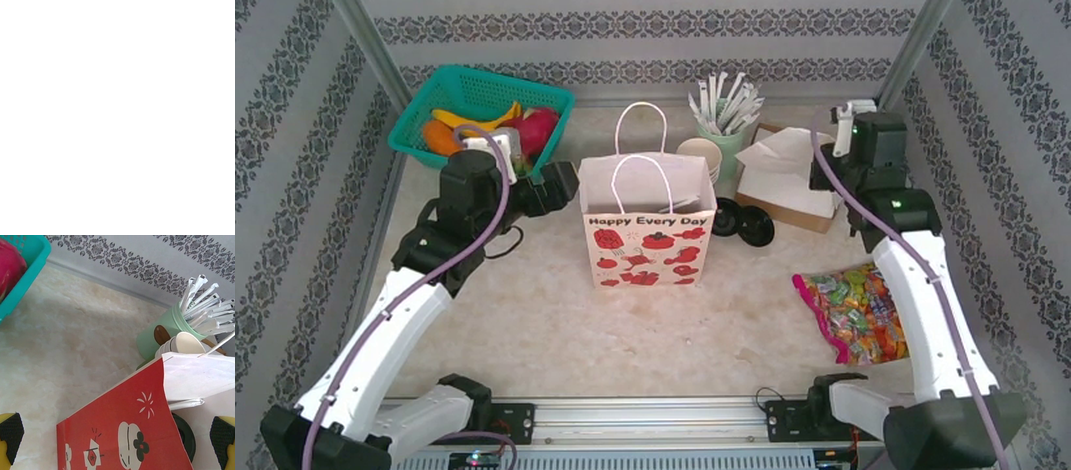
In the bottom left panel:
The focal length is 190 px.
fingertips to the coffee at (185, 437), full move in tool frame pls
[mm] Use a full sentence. Expressed in the hand's own frame, the displacement to the coffee at (185, 437) is 111 millimetres right, 181 millimetres down and 148 millimetres forward.
